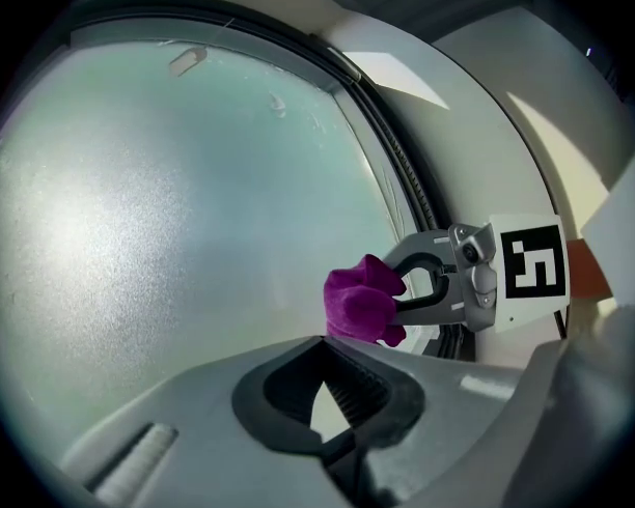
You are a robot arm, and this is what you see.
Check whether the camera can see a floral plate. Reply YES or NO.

NO

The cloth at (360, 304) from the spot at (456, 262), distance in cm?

10.2 centimeters

